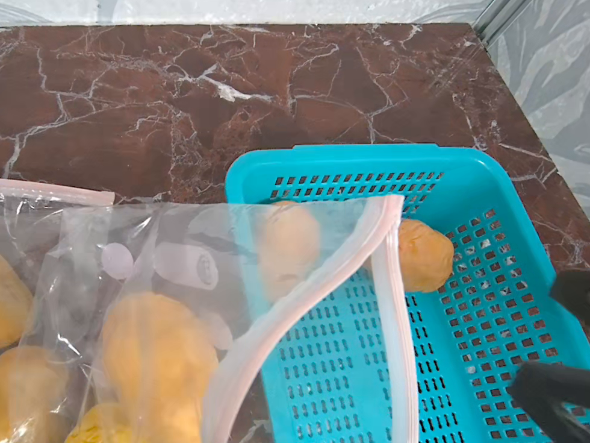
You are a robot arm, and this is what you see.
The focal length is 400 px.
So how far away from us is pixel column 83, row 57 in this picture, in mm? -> ~416 mm
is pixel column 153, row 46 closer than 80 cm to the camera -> yes
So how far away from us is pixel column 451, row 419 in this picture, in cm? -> ~39.2 cm
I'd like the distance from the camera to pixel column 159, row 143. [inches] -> ~16.0 in
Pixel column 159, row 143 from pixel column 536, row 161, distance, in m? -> ~0.502 m
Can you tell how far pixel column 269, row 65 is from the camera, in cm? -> ~51.6 cm
